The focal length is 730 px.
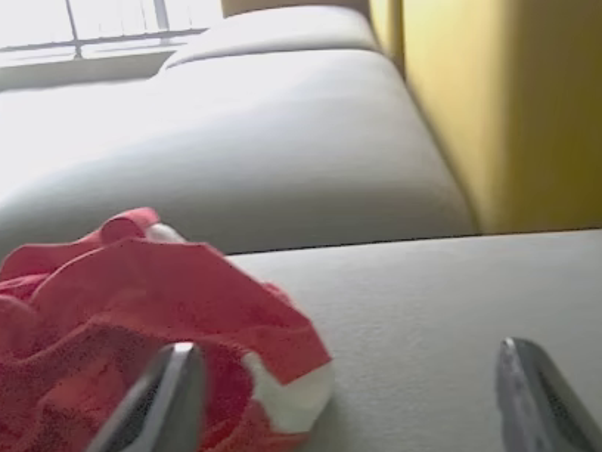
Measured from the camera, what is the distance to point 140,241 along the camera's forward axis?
13.64 inches

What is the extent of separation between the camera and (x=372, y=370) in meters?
0.377

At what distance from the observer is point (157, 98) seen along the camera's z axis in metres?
1.309

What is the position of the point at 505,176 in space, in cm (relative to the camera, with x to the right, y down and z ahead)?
(20.5, -4.9, 73.1)

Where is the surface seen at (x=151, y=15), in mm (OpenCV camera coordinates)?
(-825, -1154, 4209)

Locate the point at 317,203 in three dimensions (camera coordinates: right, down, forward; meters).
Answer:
(0.018, -0.023, 0.780)

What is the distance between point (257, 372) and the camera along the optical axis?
0.302 meters

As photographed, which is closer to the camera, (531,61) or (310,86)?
(531,61)

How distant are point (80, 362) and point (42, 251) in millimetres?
93

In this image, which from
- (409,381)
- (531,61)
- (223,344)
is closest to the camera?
(223,344)

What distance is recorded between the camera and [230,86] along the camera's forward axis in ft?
4.381

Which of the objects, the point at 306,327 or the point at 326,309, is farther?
the point at 326,309

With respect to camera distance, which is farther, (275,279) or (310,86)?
(310,86)

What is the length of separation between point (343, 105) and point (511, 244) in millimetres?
608

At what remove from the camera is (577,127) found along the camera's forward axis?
2.207 feet

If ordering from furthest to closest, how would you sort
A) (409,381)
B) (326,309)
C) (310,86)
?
1. (310,86)
2. (326,309)
3. (409,381)

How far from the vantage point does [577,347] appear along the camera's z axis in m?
0.384

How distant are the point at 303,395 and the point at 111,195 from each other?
0.537 m

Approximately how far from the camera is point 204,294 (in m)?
0.336

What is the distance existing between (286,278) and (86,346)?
0.689ft

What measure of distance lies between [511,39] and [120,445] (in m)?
0.664

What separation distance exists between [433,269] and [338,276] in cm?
6.6

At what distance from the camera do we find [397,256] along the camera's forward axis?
53.2 centimetres
